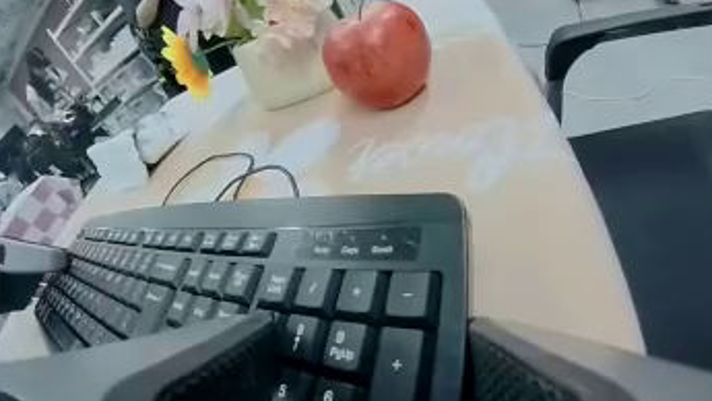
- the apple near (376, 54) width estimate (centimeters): 7.5
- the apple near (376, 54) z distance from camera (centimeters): 19.9
